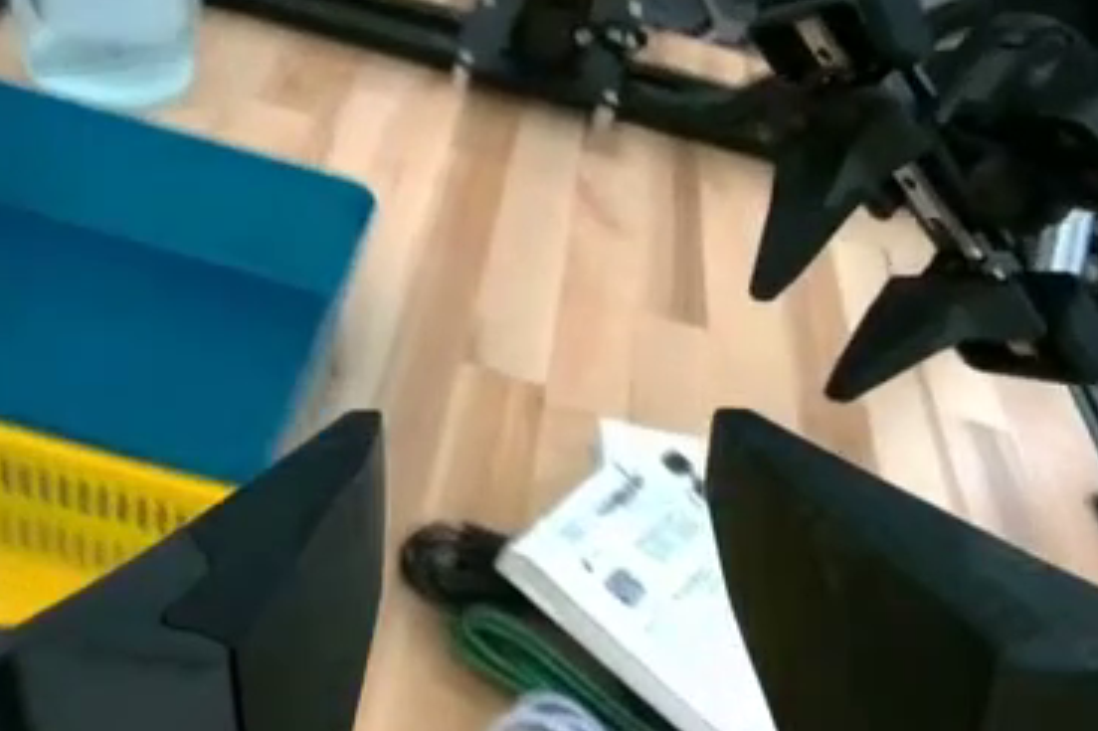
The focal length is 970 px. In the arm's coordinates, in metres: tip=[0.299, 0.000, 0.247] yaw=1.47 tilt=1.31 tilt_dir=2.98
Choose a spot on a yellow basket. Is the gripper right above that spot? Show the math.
Yellow basket: pixel (19, 532)
Going straight down, the gripper lands: below the picture
Error right in the picture ≈ -0.122 m
Error up in the picture ≈ 0.152 m
Picture right, in the arm's axes = (cos(yaw), sin(yaw)) = (cos(1.47), sin(1.47)) = (0.101, 0.995)
Picture up, in the arm's axes = (-sin(yaw), cos(yaw)) = (-0.995, 0.101)
Move = error right × picture right + error up × picture up = -0.122 × (0.101, 0.995) + 0.152 × (-0.995, 0.101) = (-0.164, -0.106) m
Goal = tip + move = (0.299, 0.000) + (-0.164, -0.106) = (0.135, -0.106) m
Distance to move = √((-0.164)² + (-0.106)²) = 0.195 m
Lined up (within 0.02 m)? 0.195 ≥ 0.02, so no
